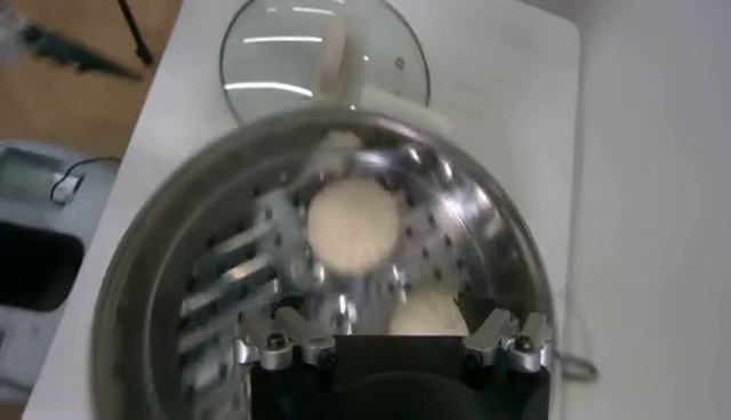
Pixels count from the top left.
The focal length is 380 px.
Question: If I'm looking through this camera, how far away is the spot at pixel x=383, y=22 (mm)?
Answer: The camera is 543 millimetres from the spot at pixel x=383, y=22.

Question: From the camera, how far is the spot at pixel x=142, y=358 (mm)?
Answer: Approximately 231 millimetres.

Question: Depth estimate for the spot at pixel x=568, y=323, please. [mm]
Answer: Roughly 504 millimetres.

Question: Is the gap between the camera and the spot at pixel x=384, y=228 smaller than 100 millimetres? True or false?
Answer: false

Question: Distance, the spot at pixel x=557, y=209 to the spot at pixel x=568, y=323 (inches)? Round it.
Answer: They're about 6 inches apart.

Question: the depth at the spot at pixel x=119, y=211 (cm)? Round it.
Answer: It's 43 centimetres away.

